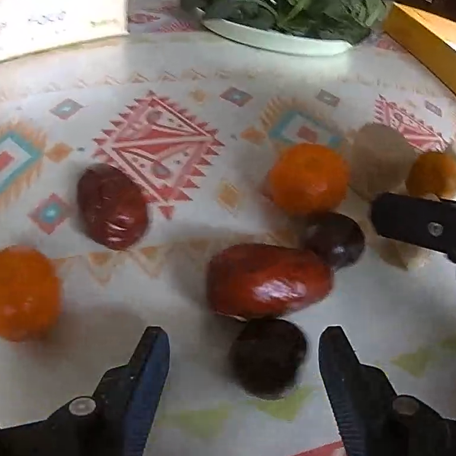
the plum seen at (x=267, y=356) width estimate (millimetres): 25
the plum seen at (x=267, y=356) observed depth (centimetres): 11
